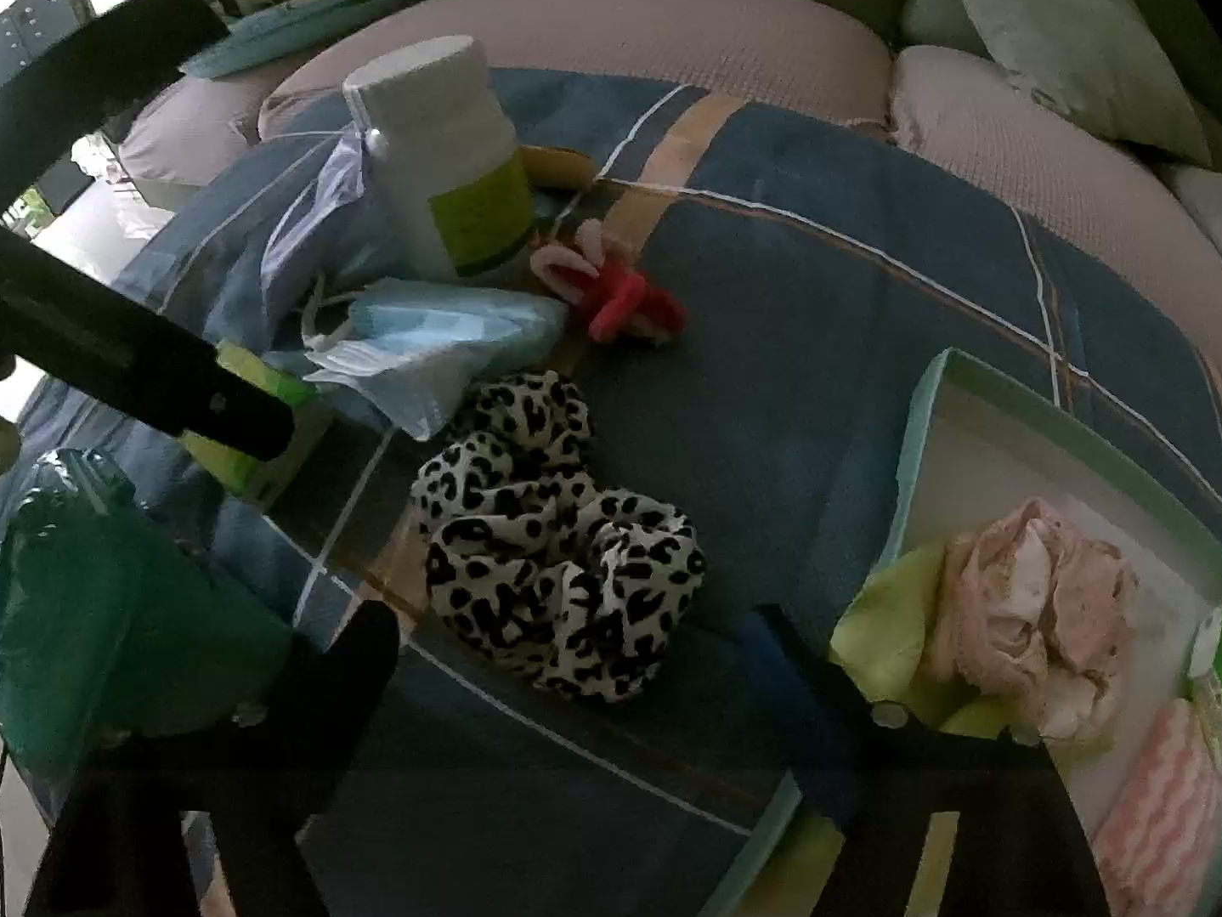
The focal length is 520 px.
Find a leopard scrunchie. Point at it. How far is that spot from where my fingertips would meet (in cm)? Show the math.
Where the fingertips would meet: pixel (568, 609), depth ≈ 12.9 cm
Leopard scrunchie: pixel (556, 546), depth ≈ 12.7 cm
Forward = object depth - fingertip depth = 12.7 - 12.9 = -0.2 cm
Right of the fingertips ≈ -0.3 cm
Down from the fingertips ≈ -1.7 cm
Distance = sqrt(forward^2 + right^2 + down^2) = sqrt((-0.2)^2 + (-0.3)^2 + (-1.7)^2) = 1.7 cm
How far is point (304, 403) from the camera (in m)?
0.161
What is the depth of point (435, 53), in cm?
12.7
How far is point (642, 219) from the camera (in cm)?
20.3
